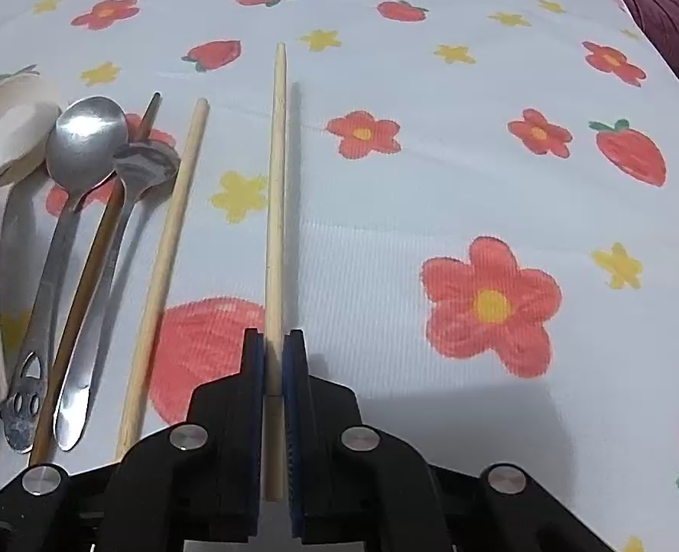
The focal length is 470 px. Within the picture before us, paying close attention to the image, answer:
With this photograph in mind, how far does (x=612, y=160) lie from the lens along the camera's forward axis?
0.705ft

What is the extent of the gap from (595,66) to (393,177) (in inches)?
7.88

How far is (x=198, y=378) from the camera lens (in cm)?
14.4

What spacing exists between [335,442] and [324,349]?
0.07 meters

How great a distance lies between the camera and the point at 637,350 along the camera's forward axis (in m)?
0.16

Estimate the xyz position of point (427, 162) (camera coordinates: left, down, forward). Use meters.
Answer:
(-0.040, -0.050, 0.203)

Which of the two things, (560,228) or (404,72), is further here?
(404,72)

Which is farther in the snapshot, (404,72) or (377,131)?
(404,72)

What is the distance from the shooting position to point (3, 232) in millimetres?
169

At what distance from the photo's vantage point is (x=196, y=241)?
17.3 centimetres

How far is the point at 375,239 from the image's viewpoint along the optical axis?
0.586 feet

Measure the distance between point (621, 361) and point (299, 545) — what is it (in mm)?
129

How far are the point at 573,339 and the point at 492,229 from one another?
0.181ft

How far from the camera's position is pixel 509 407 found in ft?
0.47

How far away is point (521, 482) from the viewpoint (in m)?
0.07

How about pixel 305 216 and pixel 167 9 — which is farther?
pixel 167 9

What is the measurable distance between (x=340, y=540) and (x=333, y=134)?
0.579 feet

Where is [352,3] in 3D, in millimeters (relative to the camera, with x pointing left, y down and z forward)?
(-15, -190, 293)

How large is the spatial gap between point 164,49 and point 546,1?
0.31 m

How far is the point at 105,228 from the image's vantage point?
6.73 inches

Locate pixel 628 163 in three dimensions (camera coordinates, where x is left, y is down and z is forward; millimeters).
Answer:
(-158, -55, 215)

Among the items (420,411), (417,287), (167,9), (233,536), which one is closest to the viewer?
(233,536)

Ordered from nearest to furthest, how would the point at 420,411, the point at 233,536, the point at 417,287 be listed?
1. the point at 233,536
2. the point at 420,411
3. the point at 417,287
